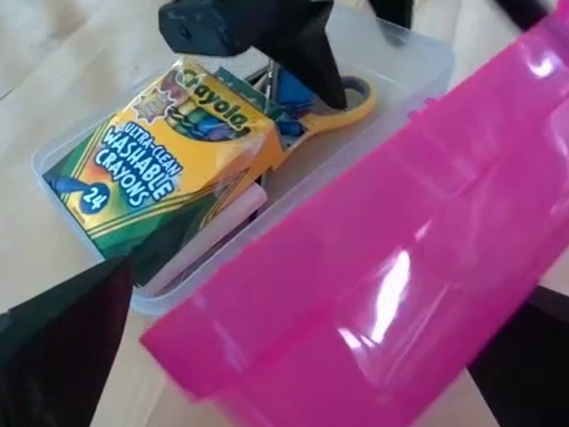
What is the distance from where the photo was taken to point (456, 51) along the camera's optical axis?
0.31 meters

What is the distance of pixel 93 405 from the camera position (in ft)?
0.28

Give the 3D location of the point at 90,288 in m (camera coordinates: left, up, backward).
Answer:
(0.039, -0.015, -0.082)

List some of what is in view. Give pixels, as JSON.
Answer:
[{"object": "crayon box", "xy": [167, 148]}, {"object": "bright translucent pink lid", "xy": [407, 247]}]

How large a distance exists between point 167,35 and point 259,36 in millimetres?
49

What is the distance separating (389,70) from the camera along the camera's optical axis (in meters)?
0.29

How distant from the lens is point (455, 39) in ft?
1.04

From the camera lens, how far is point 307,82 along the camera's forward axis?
0.732ft

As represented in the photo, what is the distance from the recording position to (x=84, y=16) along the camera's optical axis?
38.6 centimetres

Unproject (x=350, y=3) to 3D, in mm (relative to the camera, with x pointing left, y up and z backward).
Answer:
(-55, 177, -354)

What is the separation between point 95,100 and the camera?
30.6cm

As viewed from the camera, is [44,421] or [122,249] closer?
[44,421]

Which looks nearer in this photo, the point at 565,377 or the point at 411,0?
the point at 565,377

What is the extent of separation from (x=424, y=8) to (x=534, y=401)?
0.34m

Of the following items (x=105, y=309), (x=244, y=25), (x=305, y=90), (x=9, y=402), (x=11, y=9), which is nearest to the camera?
(x=9, y=402)

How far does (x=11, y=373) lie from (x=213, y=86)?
167 mm

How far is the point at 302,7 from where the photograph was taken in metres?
0.18

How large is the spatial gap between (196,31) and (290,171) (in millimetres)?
92
